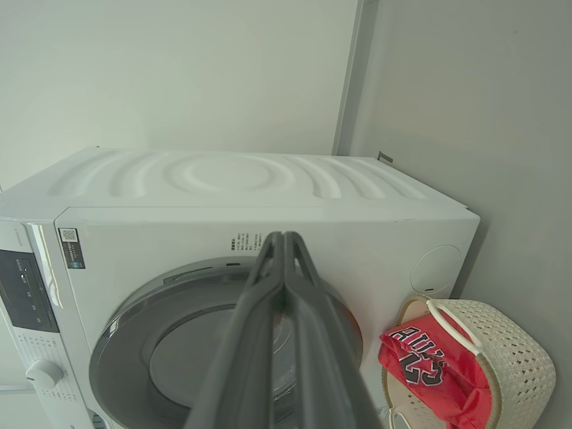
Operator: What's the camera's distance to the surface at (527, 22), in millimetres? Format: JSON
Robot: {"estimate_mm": 332}
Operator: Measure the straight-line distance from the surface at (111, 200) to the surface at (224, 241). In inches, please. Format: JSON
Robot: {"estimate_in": 5.2}
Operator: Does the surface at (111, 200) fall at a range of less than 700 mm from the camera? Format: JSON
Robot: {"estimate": true}
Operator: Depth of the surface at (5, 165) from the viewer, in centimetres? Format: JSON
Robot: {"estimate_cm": 58.1}
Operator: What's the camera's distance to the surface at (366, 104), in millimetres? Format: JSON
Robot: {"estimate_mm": 673}
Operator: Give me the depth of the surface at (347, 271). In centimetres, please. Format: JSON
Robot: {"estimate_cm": 35.3}
